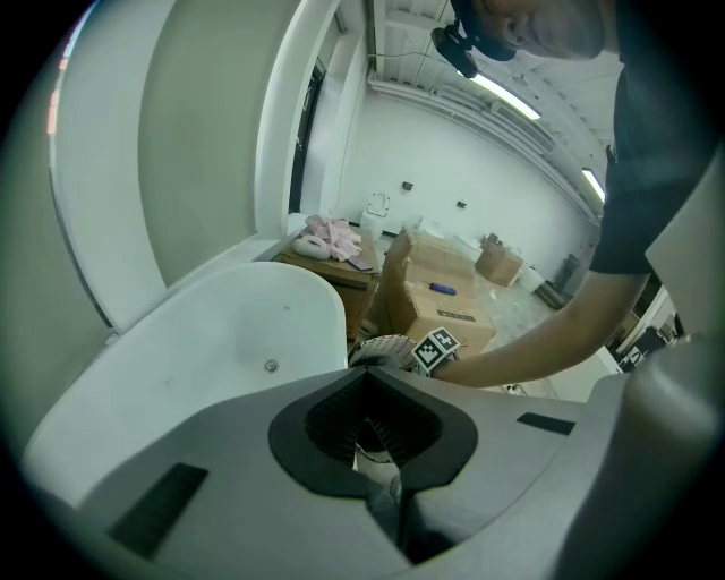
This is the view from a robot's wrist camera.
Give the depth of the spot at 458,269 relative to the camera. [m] 1.14
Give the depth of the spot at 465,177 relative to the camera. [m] 2.72
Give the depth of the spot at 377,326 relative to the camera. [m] 1.23
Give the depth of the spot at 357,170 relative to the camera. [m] 2.83
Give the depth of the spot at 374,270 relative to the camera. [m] 0.85
